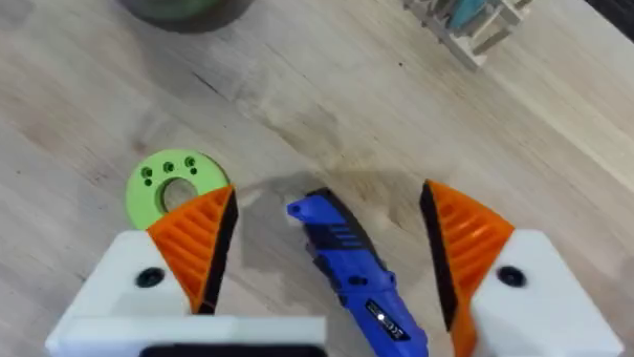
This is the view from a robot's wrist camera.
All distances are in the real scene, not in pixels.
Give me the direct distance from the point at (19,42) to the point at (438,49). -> 40.0 cm
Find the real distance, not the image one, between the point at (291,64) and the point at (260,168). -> 10.7 cm
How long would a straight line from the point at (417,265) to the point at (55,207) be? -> 34.9 cm
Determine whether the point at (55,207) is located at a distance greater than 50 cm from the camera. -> No
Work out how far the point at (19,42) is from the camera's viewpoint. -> 35.1 cm
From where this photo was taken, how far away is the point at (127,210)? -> 34.1 cm
